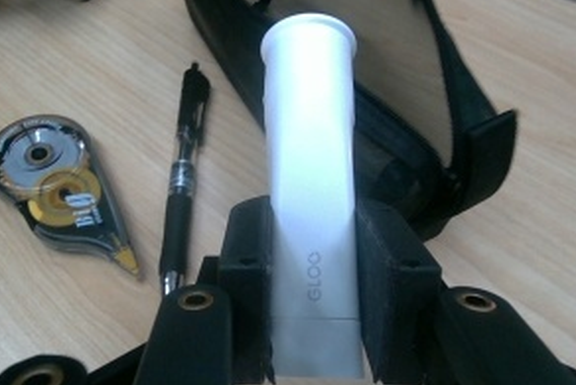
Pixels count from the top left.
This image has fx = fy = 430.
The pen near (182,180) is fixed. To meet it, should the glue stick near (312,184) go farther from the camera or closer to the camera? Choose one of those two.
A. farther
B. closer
A. farther
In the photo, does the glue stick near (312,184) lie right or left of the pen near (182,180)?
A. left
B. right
B. right
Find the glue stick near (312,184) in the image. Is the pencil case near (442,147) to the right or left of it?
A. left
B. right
B. right
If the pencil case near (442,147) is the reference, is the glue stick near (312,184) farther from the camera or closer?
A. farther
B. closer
B. closer
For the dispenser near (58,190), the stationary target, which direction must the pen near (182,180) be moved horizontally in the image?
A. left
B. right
A. left
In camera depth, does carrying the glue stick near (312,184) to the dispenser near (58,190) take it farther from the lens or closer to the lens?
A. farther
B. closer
A. farther
